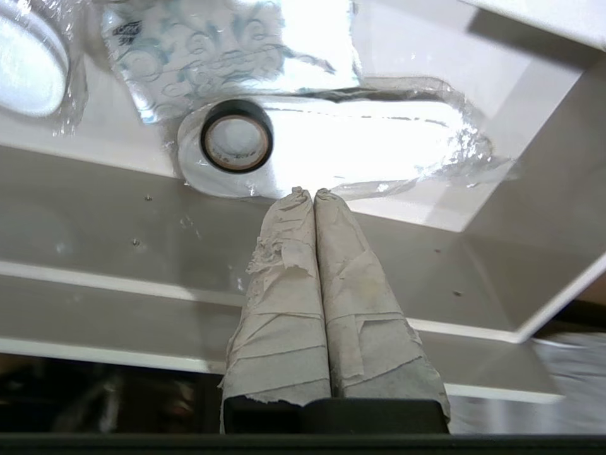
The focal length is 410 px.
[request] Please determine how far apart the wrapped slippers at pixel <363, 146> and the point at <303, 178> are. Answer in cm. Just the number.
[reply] 6.4
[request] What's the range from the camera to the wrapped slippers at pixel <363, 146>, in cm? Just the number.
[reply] 38.4
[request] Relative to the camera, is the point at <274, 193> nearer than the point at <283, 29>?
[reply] no
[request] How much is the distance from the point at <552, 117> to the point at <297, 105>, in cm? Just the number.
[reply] 26.5
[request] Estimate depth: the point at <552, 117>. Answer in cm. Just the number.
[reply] 42.2
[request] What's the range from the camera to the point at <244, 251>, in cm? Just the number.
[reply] 39.7
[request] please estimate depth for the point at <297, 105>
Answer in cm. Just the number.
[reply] 35.0
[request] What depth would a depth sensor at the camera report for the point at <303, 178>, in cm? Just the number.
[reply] 40.1
